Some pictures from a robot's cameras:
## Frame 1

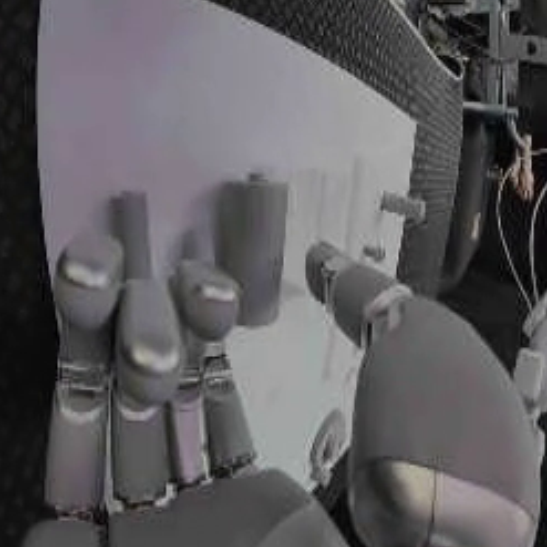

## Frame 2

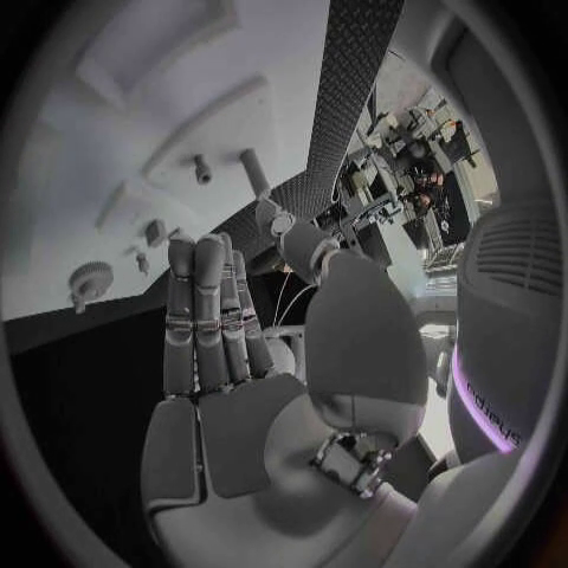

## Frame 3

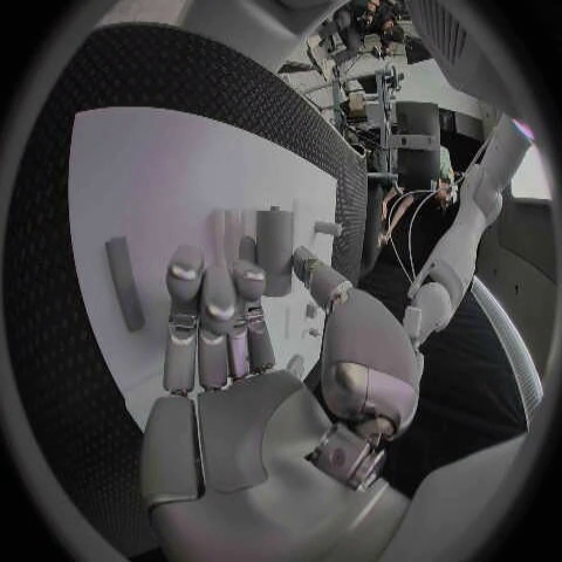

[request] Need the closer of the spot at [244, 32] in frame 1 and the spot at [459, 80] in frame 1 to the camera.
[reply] The spot at [244, 32] in frame 1
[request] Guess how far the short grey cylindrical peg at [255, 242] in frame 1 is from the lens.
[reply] 13.8 centimetres
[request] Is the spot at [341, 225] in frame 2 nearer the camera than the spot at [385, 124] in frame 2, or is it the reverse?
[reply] The spot at [341, 225] in frame 2
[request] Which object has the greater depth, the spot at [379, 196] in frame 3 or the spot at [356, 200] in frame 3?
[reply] The spot at [379, 196] in frame 3
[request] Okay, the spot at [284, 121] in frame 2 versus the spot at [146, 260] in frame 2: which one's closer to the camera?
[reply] The spot at [284, 121] in frame 2
